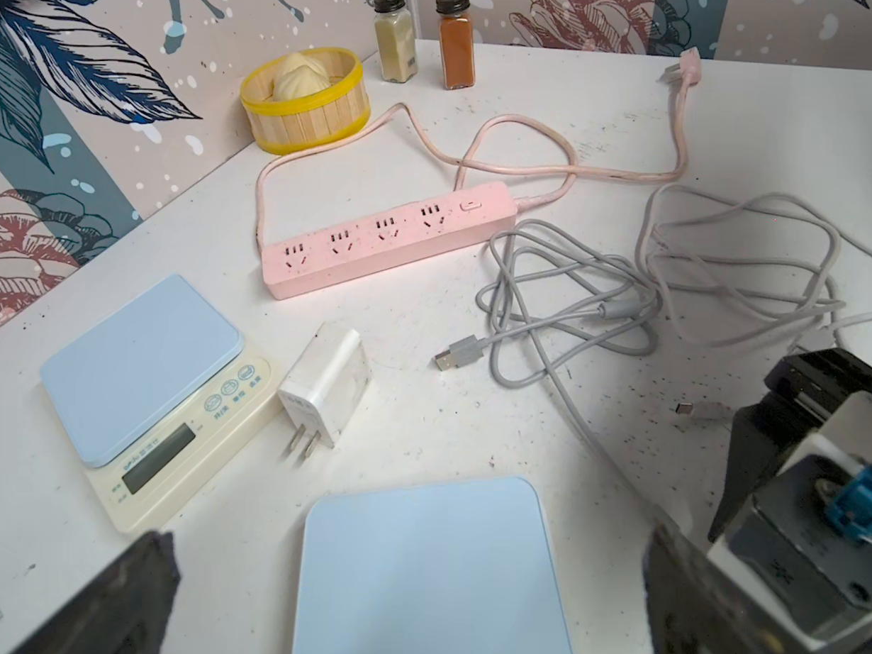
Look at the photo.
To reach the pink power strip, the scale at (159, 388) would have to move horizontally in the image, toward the right.
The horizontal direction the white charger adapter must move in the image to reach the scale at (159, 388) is left.
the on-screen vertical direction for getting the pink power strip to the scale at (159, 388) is down
